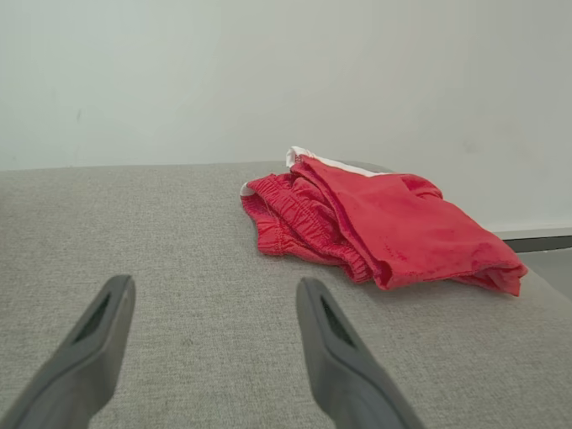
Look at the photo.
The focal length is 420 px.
The image puts the spot at pixel (410, 202) at a depth of 13 in.
The 3D distance between the spot at pixel (329, 217) and the spot at pixel (252, 278) comes to 3 in.
The distance from the spot at pixel (171, 335) to the spot at pixel (410, 202) is 8 in.
The distance between the camera and the spot at pixel (252, 278) comes out to 11 in.
The spot at pixel (376, 22) lies at roughly 28 in from the camera.
Of the spot at pixel (329, 217) and the spot at pixel (171, 335), the one with the larger depth is the spot at pixel (329, 217).
The vector from the spot at pixel (376, 22) to the spot at pixel (331, 3) has a length of 3 in.
The spot at pixel (389, 108) appears at a camera distance of 31 in.
